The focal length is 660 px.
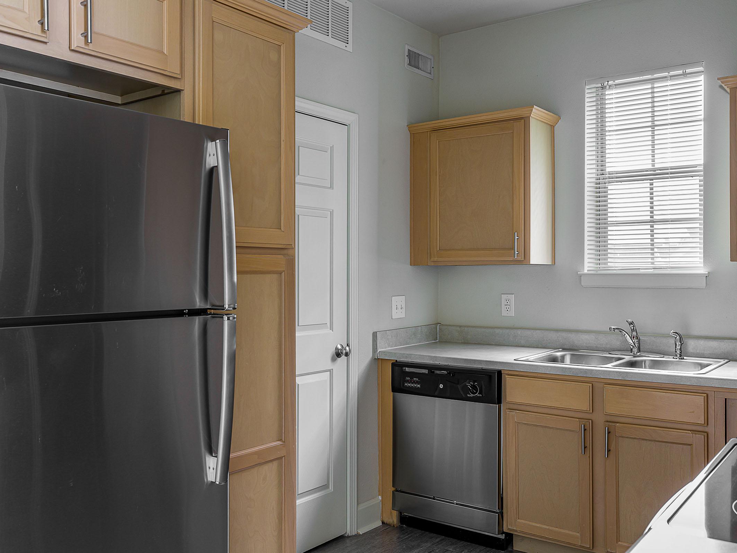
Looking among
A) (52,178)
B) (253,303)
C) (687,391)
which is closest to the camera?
(52,178)

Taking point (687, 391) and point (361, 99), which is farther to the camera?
point (361, 99)

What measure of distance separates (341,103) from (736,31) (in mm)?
1903

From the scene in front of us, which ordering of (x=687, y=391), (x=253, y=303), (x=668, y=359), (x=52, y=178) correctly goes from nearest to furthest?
(x=52, y=178) → (x=253, y=303) → (x=687, y=391) → (x=668, y=359)

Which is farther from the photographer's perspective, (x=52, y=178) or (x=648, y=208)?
(x=648, y=208)

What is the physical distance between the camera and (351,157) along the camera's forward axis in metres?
3.36

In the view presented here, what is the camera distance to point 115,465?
163 cm

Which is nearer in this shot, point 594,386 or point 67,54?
point 67,54

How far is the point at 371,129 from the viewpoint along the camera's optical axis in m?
3.50

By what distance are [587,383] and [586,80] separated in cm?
165

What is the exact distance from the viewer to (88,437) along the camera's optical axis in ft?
5.17

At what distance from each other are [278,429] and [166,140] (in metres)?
1.03

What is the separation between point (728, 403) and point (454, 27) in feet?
8.26

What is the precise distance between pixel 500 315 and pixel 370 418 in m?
0.97

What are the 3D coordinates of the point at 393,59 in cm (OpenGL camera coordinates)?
(14, 120, -366)

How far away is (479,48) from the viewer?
3869 mm

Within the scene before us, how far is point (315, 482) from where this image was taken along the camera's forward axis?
10.4 ft

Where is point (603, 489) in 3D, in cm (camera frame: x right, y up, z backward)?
(102, -93, -287)

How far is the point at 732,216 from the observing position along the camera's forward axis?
2841mm

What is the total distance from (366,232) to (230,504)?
5.75 ft

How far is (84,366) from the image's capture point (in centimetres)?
156

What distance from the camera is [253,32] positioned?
216cm

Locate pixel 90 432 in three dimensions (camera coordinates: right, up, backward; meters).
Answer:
(-0.66, -0.37, -1.58)
